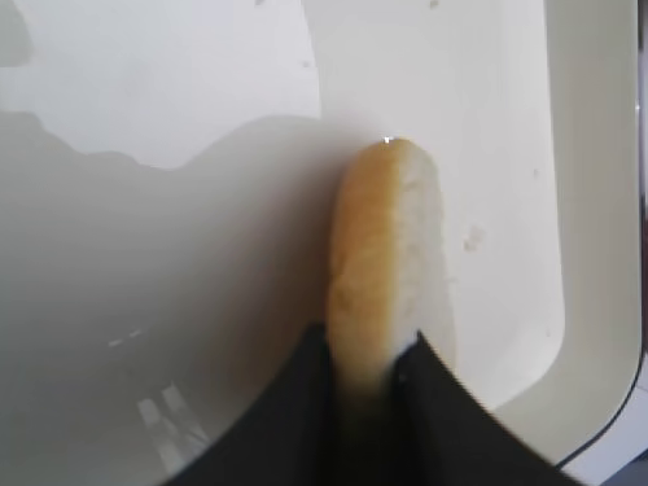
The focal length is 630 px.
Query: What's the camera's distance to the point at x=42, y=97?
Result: The point at x=42, y=97 sits about 0.124 m away.
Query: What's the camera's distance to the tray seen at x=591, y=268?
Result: The tray seen at x=591, y=268 sits about 0.205 m away.
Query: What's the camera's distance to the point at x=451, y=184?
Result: The point at x=451, y=184 sits about 0.178 m away.
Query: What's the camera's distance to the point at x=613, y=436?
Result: The point at x=613, y=436 sits about 0.260 m away.
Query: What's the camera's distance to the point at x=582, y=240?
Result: The point at x=582, y=240 sits about 0.203 m away.
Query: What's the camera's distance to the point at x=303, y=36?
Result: The point at x=303, y=36 sits about 0.145 m away.
